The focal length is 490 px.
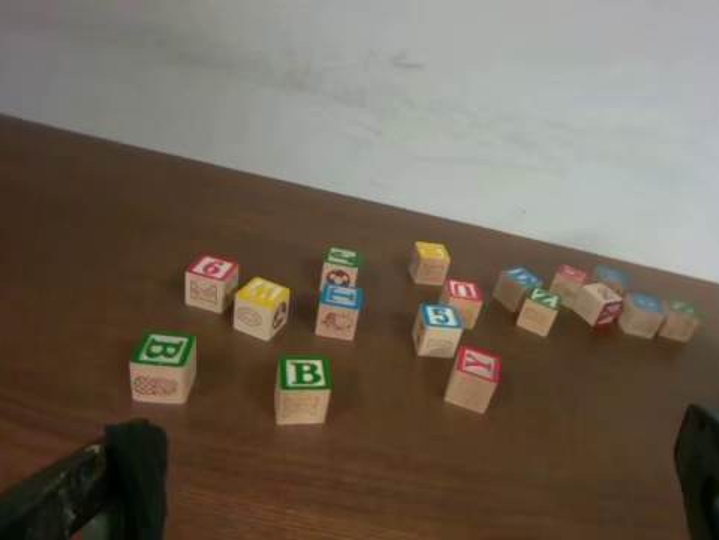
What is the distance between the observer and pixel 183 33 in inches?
22.03

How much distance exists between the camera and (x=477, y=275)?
50.9cm

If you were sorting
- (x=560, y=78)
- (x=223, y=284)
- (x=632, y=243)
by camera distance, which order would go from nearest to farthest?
(x=223, y=284)
(x=560, y=78)
(x=632, y=243)

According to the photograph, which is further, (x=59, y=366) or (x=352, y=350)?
(x=352, y=350)

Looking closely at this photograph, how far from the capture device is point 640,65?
497mm

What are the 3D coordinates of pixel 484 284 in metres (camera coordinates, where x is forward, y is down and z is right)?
(0.493, 0.015, 0.130)

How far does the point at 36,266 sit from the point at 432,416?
32.2cm

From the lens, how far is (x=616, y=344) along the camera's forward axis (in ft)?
1.45

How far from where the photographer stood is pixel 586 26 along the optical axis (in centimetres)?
48.8

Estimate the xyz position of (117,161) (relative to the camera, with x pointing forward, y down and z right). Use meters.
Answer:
(0.590, -0.126, -0.278)

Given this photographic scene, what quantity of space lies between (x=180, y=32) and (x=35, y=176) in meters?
0.22

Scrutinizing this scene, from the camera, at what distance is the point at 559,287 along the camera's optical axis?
0.48 m

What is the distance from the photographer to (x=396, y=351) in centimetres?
38.1

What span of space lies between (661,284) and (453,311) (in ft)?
1.16

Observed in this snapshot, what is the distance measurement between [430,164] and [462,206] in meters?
0.07

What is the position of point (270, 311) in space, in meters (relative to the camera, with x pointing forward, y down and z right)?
(0.351, 0.029, -0.062)

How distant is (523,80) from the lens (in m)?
0.52

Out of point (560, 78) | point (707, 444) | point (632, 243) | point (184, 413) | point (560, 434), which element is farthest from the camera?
point (632, 243)

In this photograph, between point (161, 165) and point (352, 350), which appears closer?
point (352, 350)

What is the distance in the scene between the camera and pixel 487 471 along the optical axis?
296 millimetres

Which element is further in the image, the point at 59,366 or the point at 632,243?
the point at 632,243

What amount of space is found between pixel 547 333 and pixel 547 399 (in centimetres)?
9.1

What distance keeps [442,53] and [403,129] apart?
0.309ft
